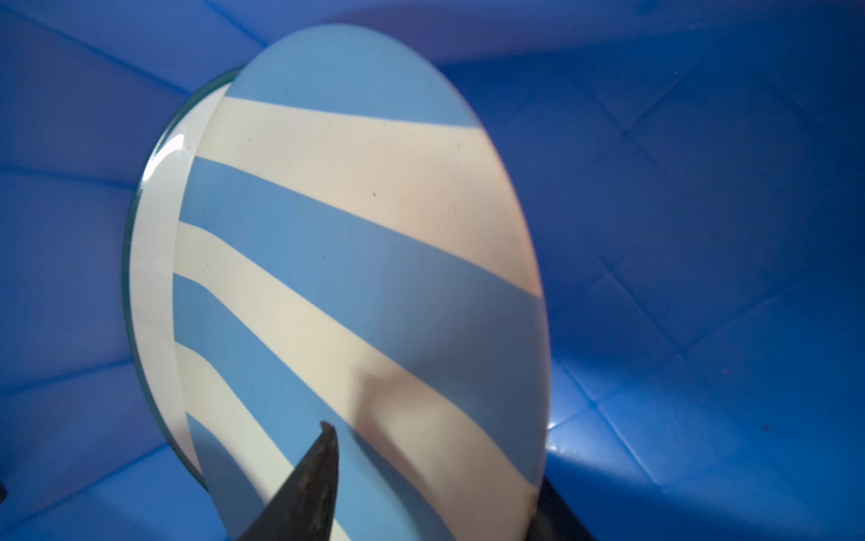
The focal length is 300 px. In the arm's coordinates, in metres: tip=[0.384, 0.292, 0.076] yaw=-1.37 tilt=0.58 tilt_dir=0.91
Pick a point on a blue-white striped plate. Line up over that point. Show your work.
Blue-white striped plate: pixel (358, 299)
Going straight down, the gripper lands at: (412, 442)
Gap right in the image ≈ -0.015 m
Gap up in the image ≈ 0.042 m
Image right, in the arm's axes = (cos(yaw), sin(yaw)) = (cos(-1.37), sin(-1.37)) = (0.199, -0.980)
Image up, in the arm's axes = (-sin(yaw), cos(yaw)) = (0.980, 0.199)
Move = gap right × image right + gap up × image up = -0.015 × (0.199, -0.980) + 0.042 × (0.980, 0.199) = (0.038, 0.023) m
Goal = tip + move = (0.384, 0.292) + (0.038, 0.023) = (0.422, 0.315) m
Distance to move = √(0.038² + 0.023²) = 0.044 m
Lined up already (within 0.02 m)? 0.044 ≥ 0.02, so no
